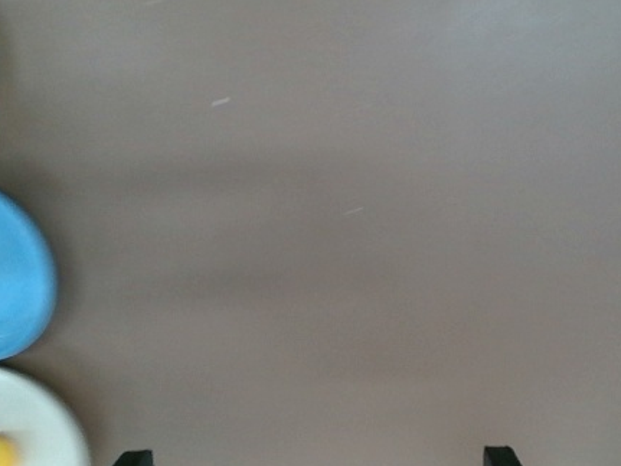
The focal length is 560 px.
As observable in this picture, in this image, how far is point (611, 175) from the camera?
494 millimetres

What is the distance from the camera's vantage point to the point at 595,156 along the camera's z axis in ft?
1.614

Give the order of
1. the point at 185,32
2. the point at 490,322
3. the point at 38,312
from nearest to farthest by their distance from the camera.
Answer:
1. the point at 185,32
2. the point at 490,322
3. the point at 38,312

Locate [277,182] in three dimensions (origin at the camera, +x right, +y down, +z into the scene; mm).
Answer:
(-30, -47, 537)

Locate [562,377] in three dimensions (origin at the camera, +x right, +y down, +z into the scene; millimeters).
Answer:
(262, 150, 552)

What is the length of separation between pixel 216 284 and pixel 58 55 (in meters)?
0.256

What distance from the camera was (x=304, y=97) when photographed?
513 millimetres

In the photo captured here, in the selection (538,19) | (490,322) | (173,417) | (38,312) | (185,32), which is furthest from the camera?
(173,417)

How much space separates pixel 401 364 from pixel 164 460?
0.296 meters

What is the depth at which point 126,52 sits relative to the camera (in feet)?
1.717

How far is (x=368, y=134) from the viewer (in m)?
0.514

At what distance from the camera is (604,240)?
510 millimetres

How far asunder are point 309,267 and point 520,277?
209 mm

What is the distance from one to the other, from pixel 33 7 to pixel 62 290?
27.0cm

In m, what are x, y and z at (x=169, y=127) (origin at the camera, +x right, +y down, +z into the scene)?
(-0.130, -0.098, 0.537)

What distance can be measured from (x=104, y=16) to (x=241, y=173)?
0.595 feet

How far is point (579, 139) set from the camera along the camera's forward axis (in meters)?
0.490

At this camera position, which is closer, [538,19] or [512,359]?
[538,19]

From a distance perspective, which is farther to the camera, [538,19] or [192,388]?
[192,388]

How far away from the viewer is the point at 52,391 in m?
0.630

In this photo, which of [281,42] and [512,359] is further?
[512,359]

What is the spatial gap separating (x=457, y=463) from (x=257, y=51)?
0.474 m

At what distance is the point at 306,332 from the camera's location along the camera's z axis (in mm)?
575
